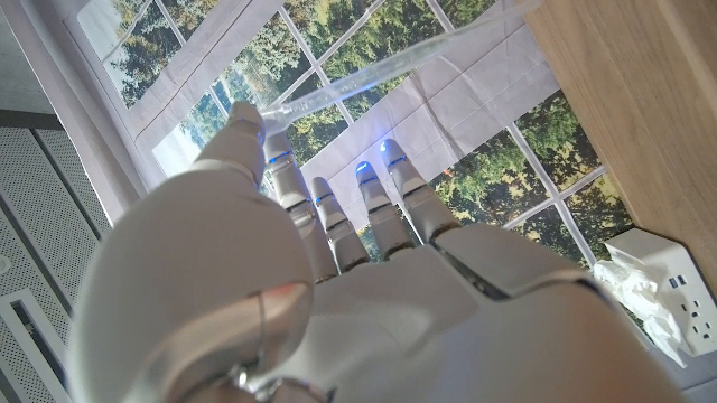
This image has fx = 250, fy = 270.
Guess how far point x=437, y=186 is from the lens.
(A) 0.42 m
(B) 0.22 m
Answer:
A
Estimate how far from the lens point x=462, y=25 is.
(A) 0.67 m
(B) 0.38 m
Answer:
B
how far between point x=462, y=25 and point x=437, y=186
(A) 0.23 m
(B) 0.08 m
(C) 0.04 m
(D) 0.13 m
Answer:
A
